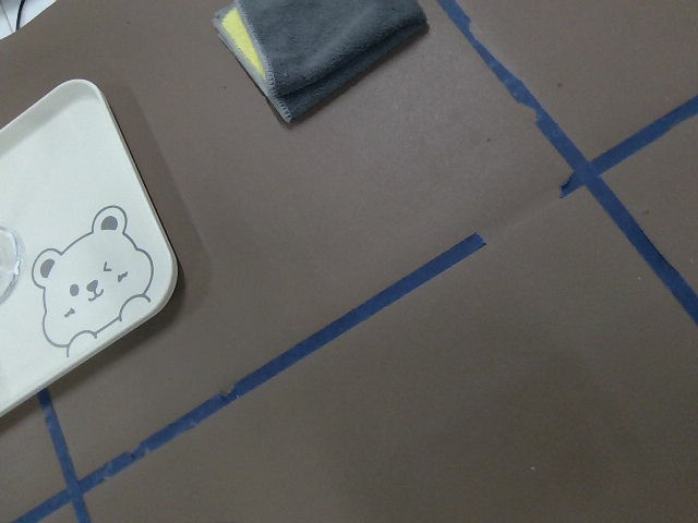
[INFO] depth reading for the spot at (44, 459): 359 millimetres.
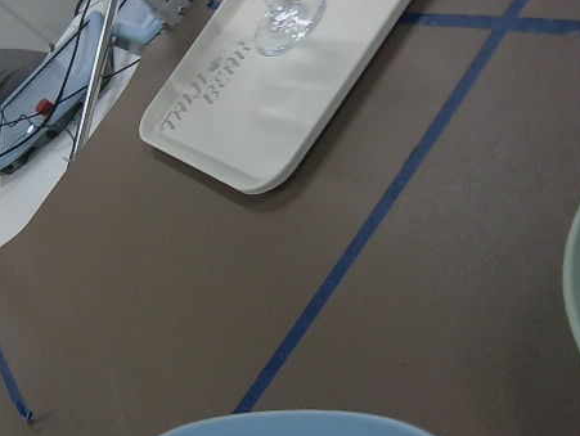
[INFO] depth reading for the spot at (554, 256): 277 millimetres.
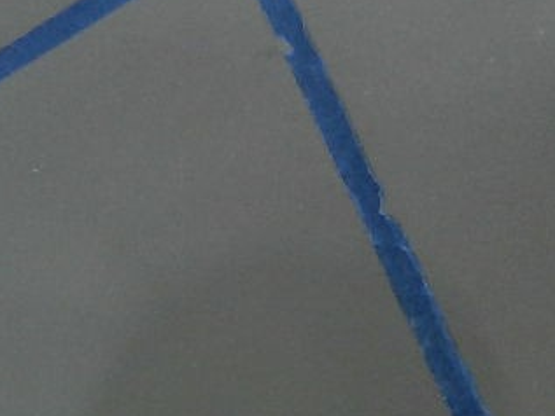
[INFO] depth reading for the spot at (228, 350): 255 millimetres.
